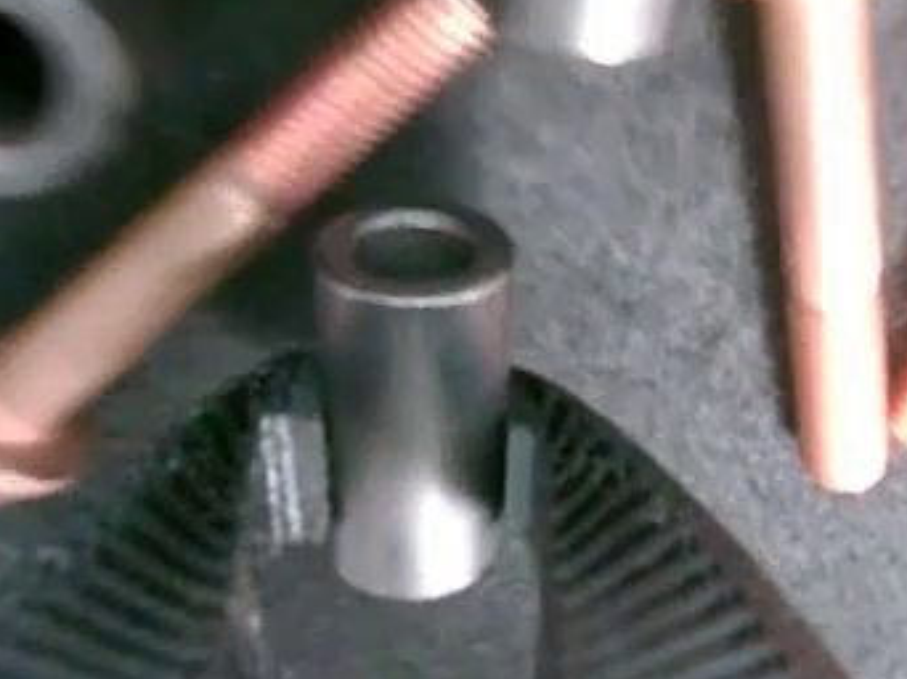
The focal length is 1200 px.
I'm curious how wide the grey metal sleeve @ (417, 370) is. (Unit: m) Roughly 0.018 metres
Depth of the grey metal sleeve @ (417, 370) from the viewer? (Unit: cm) Roughly 11.2 centimetres
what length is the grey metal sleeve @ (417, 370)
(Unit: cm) Roughly 4.0 centimetres
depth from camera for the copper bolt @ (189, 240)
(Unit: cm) Roughly 12.6 centimetres
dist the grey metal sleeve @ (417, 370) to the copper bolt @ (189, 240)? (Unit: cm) Roughly 3.0 centimetres
